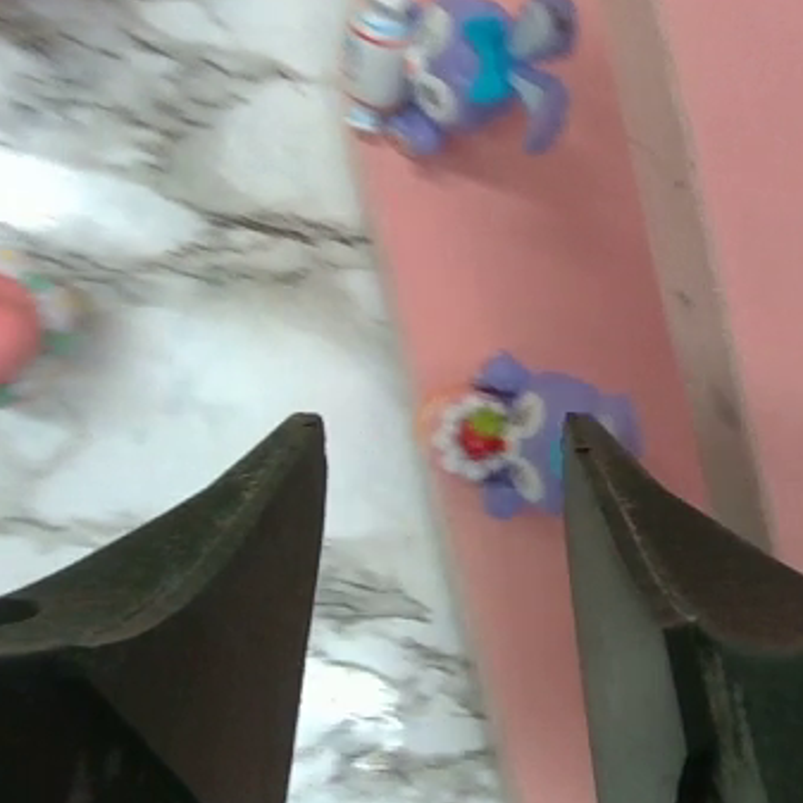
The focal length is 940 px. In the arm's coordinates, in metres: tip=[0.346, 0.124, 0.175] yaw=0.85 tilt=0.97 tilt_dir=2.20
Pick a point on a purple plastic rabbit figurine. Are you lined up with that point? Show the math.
Purple plastic rabbit figurine: at (511, 434)
Where the gripper would land if lowered straight down: (312, 405)
Offset right in the picture ≈ 0.045 m
Offset up in the picture ≈ -0.007 m
Picture right, in the arm's axes = (cos(yaw), sin(yaw)) = (cos(0.85), sin(0.85)) = (0.660, 0.751)
Picture up, in the arm's axes = (-sin(yaw), cos(yaw)) = (-0.751, 0.660)
Move = offset right × picture right + offset up × picture up = 0.045 × (0.660, 0.751) + (-0.007) × (-0.751, 0.660) = (0.035, 0.029) m
Target = tip + move = (0.346, 0.124) + (0.035, 0.029) = (0.381, 0.153) m
Distance to move = √(0.035² + 0.029²) = 0.045 m
Lined up (within 0.02 m)? 0.045 ≥ 0.02, so no
